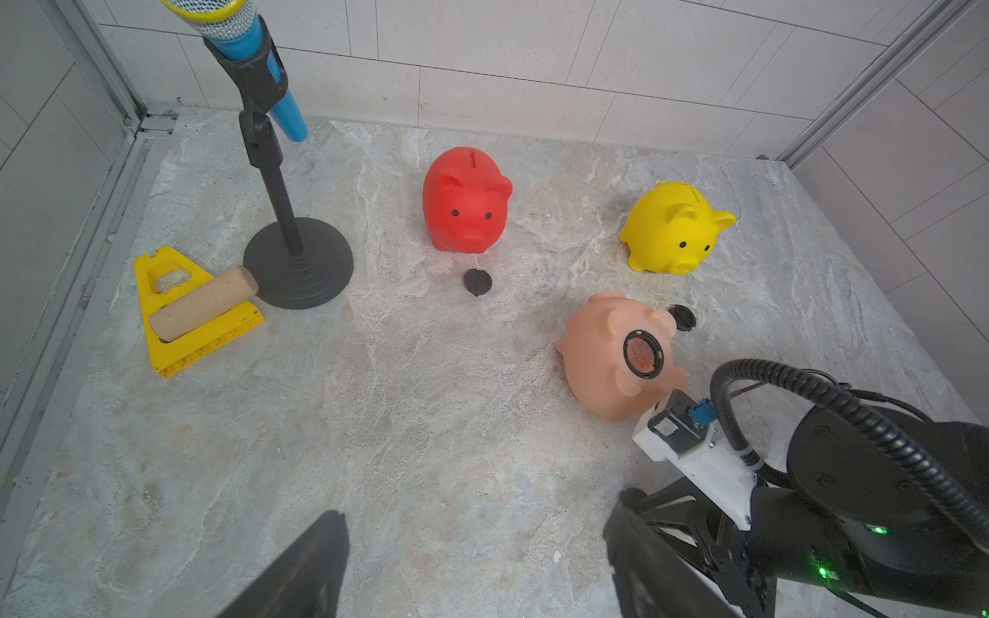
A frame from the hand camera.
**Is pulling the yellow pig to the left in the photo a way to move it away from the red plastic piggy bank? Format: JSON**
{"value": "no"}

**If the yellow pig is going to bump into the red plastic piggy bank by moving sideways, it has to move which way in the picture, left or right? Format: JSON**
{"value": "left"}

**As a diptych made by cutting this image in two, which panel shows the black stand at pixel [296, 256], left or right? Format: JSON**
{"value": "left"}

